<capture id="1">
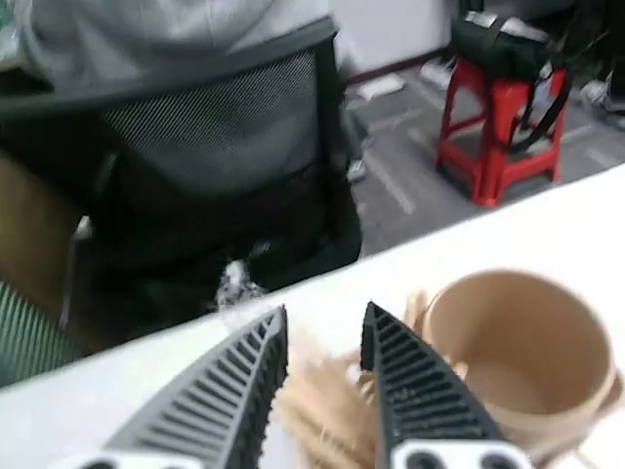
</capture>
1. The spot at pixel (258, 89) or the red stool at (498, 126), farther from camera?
The red stool at (498, 126) is deeper.
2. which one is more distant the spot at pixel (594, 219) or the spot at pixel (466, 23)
Looks like the spot at pixel (466, 23).
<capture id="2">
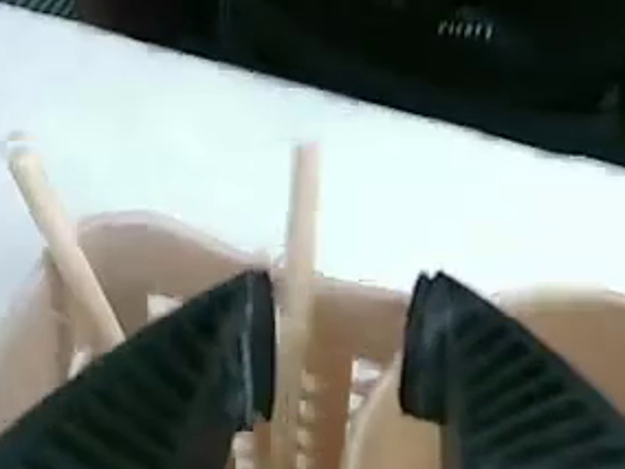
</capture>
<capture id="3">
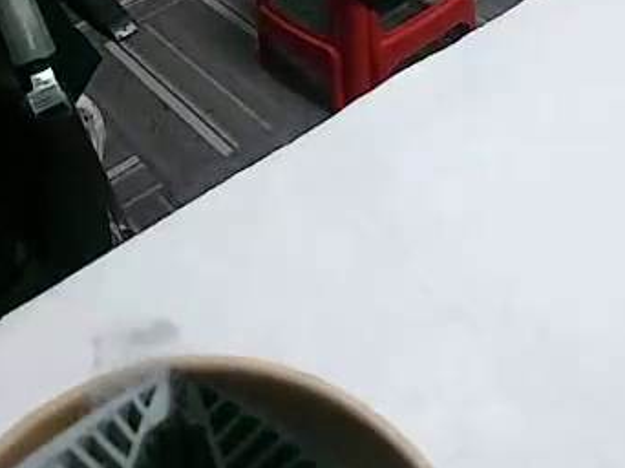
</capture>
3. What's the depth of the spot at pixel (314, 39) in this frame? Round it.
I'd say 129 cm.
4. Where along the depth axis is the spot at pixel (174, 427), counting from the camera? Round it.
The camera is 12 cm from the spot at pixel (174, 427).
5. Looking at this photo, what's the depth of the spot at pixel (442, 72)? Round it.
Somewhere near 33 cm.
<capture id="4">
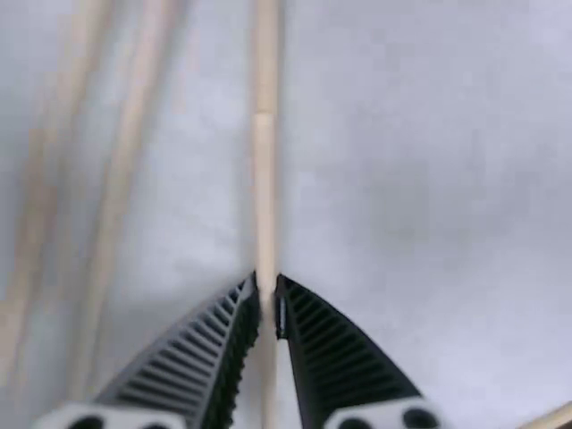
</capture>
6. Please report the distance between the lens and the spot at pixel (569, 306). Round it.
The spot at pixel (569, 306) sits about 16 cm away.
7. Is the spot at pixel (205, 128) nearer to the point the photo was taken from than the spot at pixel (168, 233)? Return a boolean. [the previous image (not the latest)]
false
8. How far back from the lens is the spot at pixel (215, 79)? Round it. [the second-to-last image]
140 cm, roughly.
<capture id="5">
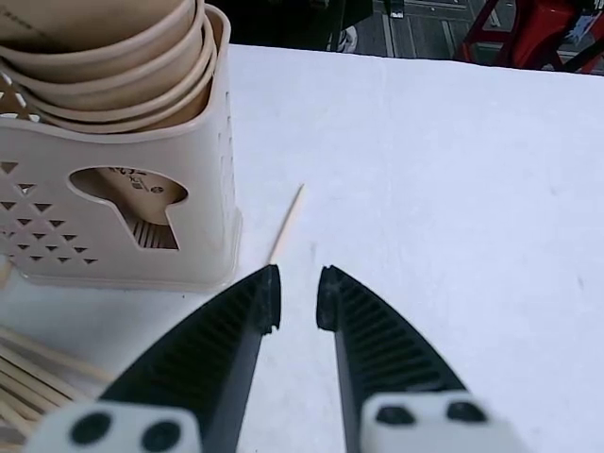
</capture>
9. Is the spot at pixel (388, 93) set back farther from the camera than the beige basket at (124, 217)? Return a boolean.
true
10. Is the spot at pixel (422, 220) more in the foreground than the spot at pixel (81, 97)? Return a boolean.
false
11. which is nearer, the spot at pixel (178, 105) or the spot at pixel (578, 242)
That's the spot at pixel (178, 105).
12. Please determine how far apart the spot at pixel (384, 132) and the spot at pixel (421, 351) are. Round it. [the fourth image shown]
They're about 9 cm apart.
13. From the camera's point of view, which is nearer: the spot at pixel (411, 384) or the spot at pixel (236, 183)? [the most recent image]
That would be the spot at pixel (411, 384).
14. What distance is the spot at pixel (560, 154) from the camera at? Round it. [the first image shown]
Looks like 154 cm.
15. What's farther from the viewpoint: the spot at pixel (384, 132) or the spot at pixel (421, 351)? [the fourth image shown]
Looks like the spot at pixel (421, 351).
